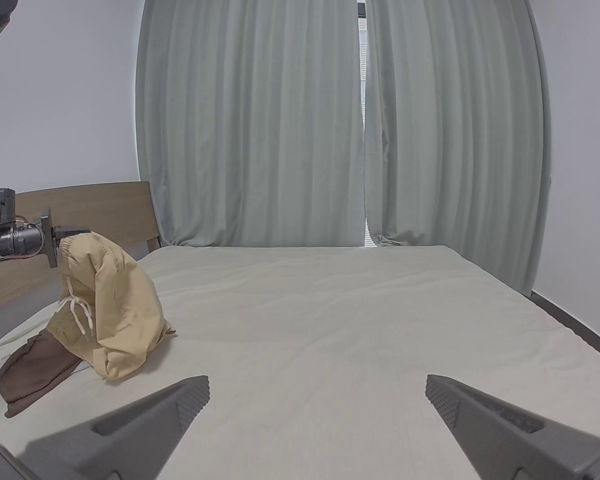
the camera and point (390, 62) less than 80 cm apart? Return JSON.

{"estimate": false}

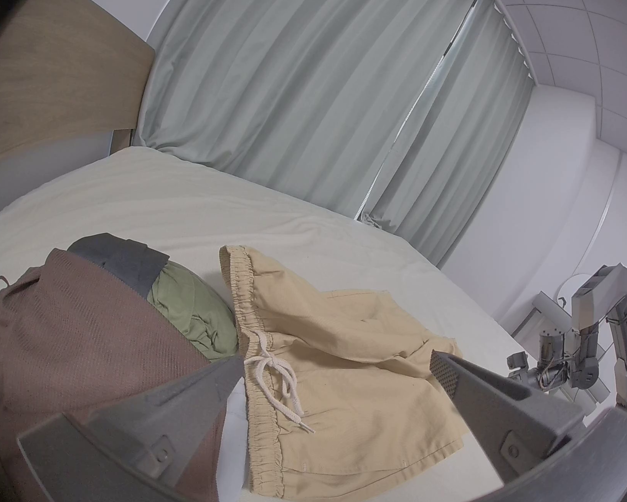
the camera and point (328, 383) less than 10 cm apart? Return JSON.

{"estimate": false}

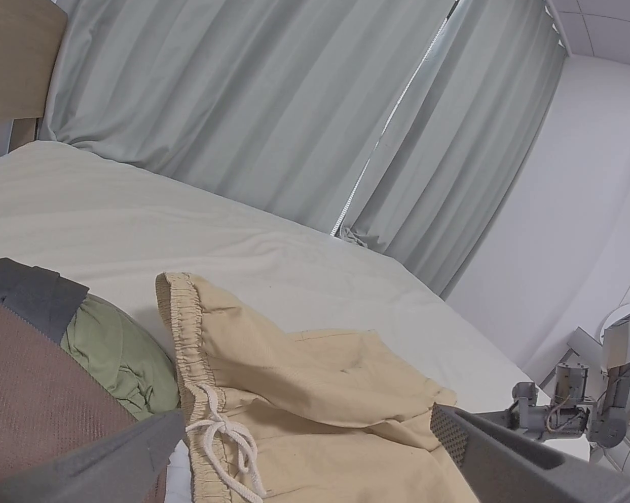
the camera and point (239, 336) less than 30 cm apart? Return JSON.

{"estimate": true}

